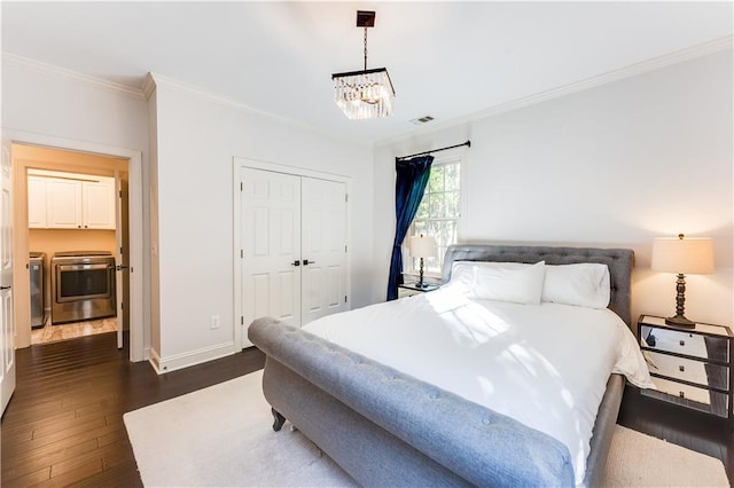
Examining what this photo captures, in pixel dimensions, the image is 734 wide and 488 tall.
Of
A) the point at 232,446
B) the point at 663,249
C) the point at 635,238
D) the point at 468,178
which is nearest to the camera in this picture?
the point at 232,446

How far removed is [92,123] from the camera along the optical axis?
9.09 ft

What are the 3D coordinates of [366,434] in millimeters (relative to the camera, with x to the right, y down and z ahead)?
(-2, 830, 1340)

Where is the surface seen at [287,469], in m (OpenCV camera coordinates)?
(-0.43, 1.22, 1.67)

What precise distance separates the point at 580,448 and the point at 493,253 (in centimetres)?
237

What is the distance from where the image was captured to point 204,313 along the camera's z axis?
3.08 m

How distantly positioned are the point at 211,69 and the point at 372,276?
3.30m

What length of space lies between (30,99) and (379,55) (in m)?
2.84

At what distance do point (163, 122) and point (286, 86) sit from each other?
1.15 meters

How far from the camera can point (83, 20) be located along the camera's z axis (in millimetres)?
2039

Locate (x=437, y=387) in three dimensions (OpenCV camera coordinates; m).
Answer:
(0.26, 0.54, 1.15)

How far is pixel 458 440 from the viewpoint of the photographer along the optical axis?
91 centimetres

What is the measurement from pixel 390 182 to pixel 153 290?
10.4 ft

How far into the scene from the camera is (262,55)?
242 cm

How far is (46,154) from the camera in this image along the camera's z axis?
340 cm

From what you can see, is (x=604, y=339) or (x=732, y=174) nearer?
(x=604, y=339)

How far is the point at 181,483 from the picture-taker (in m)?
1.56

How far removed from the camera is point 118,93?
2.89m

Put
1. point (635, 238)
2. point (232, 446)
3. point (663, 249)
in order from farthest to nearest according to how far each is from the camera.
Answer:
point (635, 238), point (663, 249), point (232, 446)

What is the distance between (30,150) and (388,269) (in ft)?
14.4

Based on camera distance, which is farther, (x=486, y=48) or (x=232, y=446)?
(x=486, y=48)

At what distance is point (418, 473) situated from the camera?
1.14 meters

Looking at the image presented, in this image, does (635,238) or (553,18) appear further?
(635,238)
